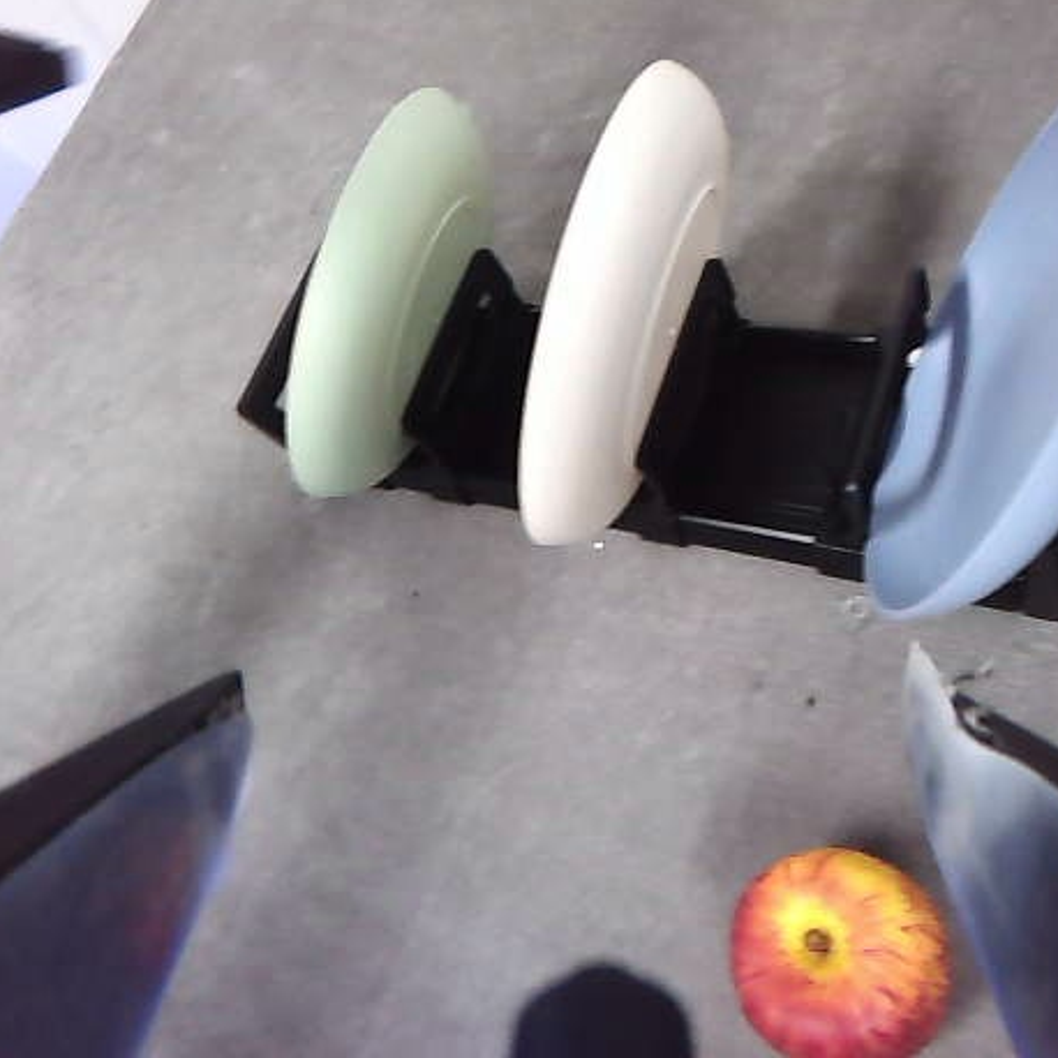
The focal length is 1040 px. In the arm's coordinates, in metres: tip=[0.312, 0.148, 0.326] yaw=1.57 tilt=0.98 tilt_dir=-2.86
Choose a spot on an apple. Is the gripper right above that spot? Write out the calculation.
Apple: pixel (837, 932)
Spot straight below the gripper: (877, 975)
Gap right in the picture ≈ -0.011 m
Gap up in the picture ≈ 0.013 m
Picture right, in the arm's axes = (cos(yaw), sin(yaw)) = (cos(1.57), sin(1.57)) = (0.001, 1.000)
Picture up, in the arm's axes = (-sin(yaw), cos(yaw)) = (-1.000, 0.001)
Move = gap right · picture right + gap up · picture up = -0.011 · (0.001, 1.000) + 0.013 · (-1.000, 0.001) = (-0.013, -0.011) m
Target = tip + move = (0.312, 0.148) + (-0.013, -0.011) = (0.299, 0.137) m
Distance to move = √((-0.013)² + (-0.011)²) = 0.017 m
Lined up (within 0.02 m)? 0.017 < 0.02, so yes
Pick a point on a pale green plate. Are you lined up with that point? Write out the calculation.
Pale green plate: pixel (412, 215)
Spot straight below the gripper: (877, 975)
Gap right in the picture ≈ -0.133 m
Gap up in the picture ≈ 0.275 m
Picture right, in the arm's axes = (cos(yaw), sin(yaw)) = (cos(1.57), sin(1.57)) = (0.001, 1.000)
Picture up, in the arm's axes = (-sin(yaw), cos(yaw)) = (-1.000, 0.001)
Move = gap right · picture right + gap up · picture up = -0.133 · (0.001, 1.000) + 0.275 · (-1.000, 0.001) = (-0.275, -0.133) m
Target = tip + move = (0.312, 0.148) + (-0.275, -0.133) = (0.037, 0.015) m
Distance to move = √((-0.275)² + (-0.133)²) = 0.305 m
Lined up (within 0.02 m)? 0.305 ≥ 0.02, so no
